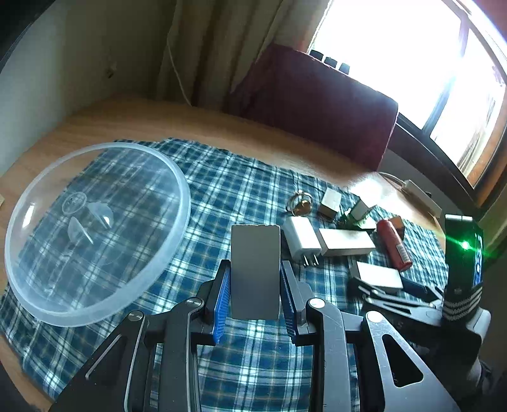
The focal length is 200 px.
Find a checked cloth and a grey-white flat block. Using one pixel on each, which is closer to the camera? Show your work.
Checked cloth: pixel (241, 193), depth ≈ 24.9 cm
Grey-white flat block: pixel (255, 244), depth ≈ 10.9 cm
Depths: 10.9 < 24.9
Closer: grey-white flat block
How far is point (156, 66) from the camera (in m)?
0.48
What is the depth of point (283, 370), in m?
0.12
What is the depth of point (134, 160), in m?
0.23
